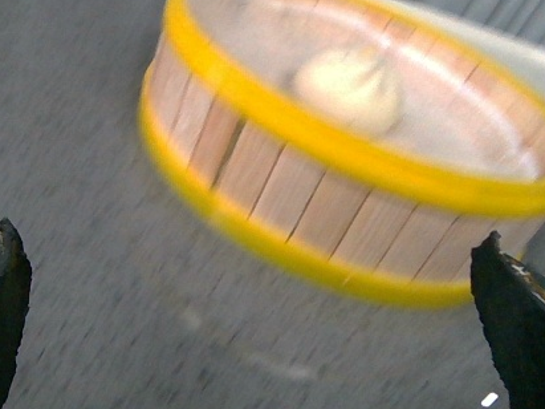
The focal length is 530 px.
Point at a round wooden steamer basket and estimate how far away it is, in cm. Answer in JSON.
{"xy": [374, 221], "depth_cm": 19.7}
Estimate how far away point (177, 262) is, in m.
0.204
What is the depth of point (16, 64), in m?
0.291
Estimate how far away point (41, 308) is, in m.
0.169
